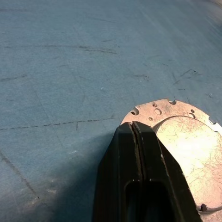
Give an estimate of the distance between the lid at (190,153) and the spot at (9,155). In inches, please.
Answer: 4.1 inches
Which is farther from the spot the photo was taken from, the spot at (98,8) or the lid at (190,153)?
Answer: The spot at (98,8)
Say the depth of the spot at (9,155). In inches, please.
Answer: 4.1 inches
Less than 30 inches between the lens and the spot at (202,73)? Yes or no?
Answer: Yes
